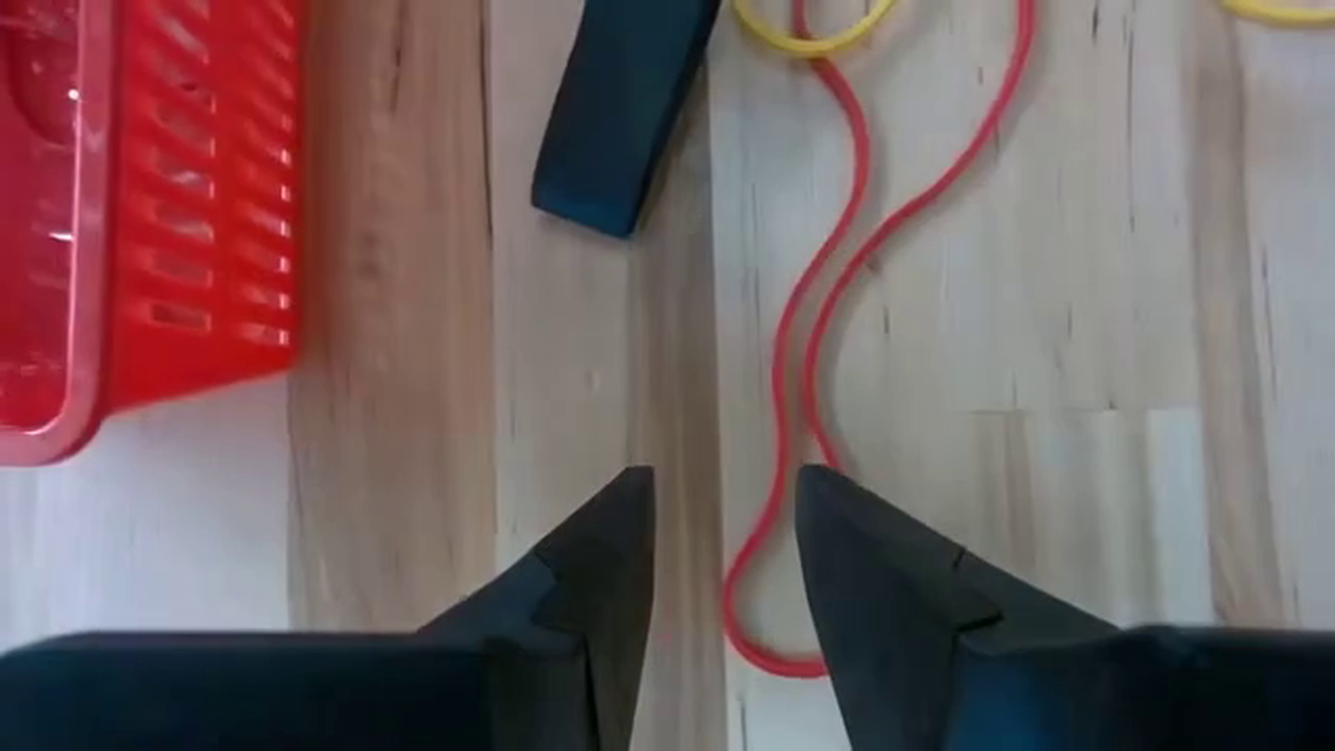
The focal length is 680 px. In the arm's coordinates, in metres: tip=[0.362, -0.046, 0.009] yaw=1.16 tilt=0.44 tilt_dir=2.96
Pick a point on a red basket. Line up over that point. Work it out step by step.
Red basket: pixel (151, 84)
Where the gripper would land: (736, 489)
Error right in the picture ≈ -0.077 m
Error up in the picture ≈ 0.058 m
Picture right, in the arm's axes = (cos(yaw), sin(yaw)) = (cos(1.16), sin(1.16)) = (0.399, 0.917)
Picture up, in the arm's axes = (-sin(yaw), cos(yaw)) = (-0.917, 0.399)
Move = error right × picture right + error up × picture up = -0.077 × (0.399, 0.917) + 0.058 × (-0.917, 0.399) = (-0.084, -0.047) m
New position = tip + move = (0.362, -0.046) + (-0.084, -0.047) = (0.278, -0.093) m
Length of the move = √((-0.084)² + (-0.047)²) = 0.096 m
Lined up before moving (within 0.02 m)? 0.096 ≥ 0.02, so no
